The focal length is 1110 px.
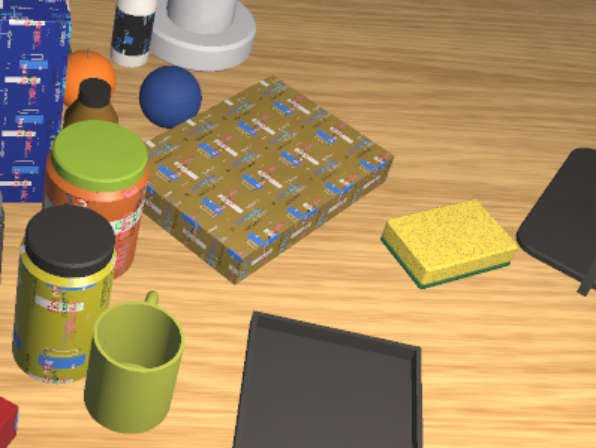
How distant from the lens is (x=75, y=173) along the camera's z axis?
0.900 m

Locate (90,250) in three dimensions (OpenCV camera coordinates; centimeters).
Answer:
(-15.5, 2.0, 81.9)

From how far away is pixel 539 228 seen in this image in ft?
3.844

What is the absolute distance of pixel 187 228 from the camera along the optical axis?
1033mm

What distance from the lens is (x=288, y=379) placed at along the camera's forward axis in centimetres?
95.5

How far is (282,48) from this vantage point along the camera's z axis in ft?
4.374

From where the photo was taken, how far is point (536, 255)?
1.145 m

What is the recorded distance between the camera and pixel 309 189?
3.584 feet

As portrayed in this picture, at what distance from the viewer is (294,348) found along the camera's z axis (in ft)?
3.223

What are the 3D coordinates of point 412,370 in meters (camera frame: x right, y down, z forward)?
(0.100, 0.129, 0.991)

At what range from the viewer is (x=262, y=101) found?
118.3 cm
